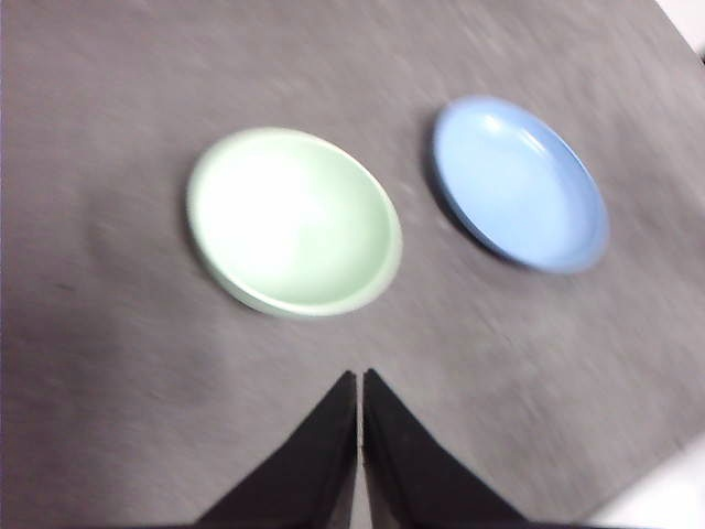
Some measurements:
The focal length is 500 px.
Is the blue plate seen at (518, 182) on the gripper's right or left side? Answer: right
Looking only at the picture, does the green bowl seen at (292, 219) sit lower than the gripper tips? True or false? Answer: false
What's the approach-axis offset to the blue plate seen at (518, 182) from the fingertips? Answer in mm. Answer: 413 millimetres
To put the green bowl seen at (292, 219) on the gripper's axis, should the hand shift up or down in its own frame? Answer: down
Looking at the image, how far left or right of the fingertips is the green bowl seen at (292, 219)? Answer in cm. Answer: left by 5.3 centimetres
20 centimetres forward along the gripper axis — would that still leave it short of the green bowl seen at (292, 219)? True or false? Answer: true
